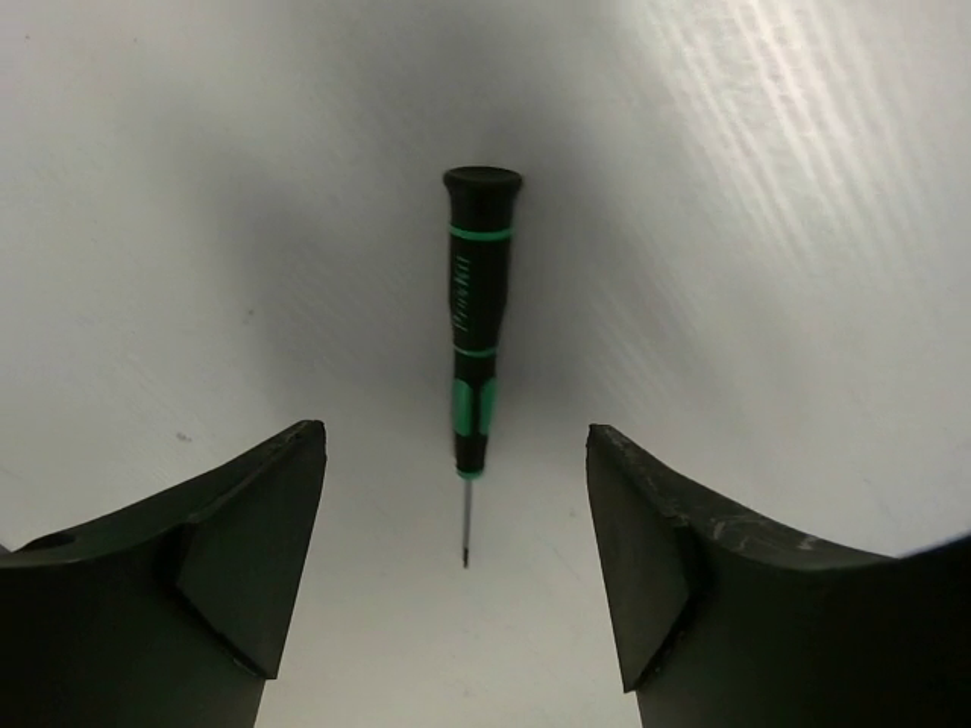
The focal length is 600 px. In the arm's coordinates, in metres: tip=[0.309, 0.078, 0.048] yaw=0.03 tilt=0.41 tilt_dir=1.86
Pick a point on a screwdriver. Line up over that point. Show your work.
Screwdriver: at (477, 342)
Spot straight below the gripper: (467, 381)
Gap right in the image ≈ 0.002 m
Gap up in the image ≈ 0.013 m
Image right, in the arm's axes = (cos(yaw), sin(yaw)) = (cos(0.03), sin(0.03)) = (1.000, 0.030)
Image up, in the arm's axes = (-sin(yaw), cos(yaw)) = (-0.030, 1.000)
Move = gap right · image right + gap up · image up = 0.002 · (1.000, 0.030) + 0.013 · (-0.030, 1.000) = (0.002, 0.013) m
Goal = tip + move = (0.309, 0.078) + (0.002, 0.013) = (0.311, 0.091) m
Distance to move = √(0.002² + 0.013²) = 0.013 m
Already lined up (within 0.02 m)? 0.013 < 0.02, so yes
